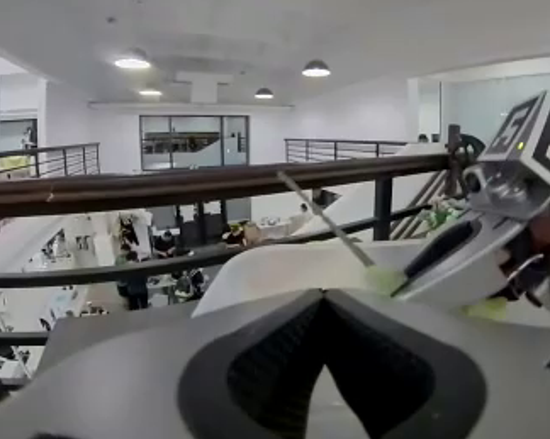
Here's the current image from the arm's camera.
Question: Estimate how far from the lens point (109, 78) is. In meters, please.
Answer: 5.184 m.

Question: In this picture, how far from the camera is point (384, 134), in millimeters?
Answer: 4376 mm.

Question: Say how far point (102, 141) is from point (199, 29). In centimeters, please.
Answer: 389.7 cm.

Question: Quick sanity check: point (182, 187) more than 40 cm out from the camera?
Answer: Yes.

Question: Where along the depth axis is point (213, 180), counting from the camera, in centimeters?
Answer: 59.7 cm.

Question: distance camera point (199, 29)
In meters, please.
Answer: 3.894 m.

